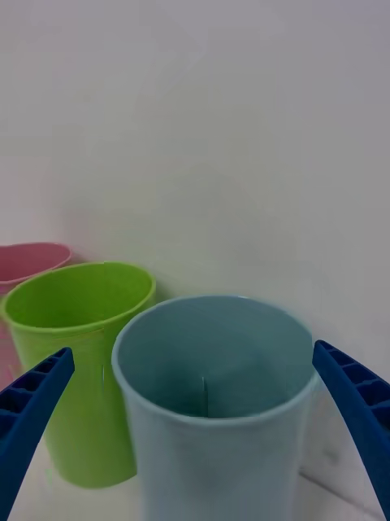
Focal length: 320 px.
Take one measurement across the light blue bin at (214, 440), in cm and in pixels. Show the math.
Actual span: about 12.8 cm
Edges: (126, 408), (308, 408)
Span in the image = 308 - 126 = 182 px
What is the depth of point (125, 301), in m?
0.422
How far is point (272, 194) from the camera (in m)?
0.293
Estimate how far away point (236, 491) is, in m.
0.220
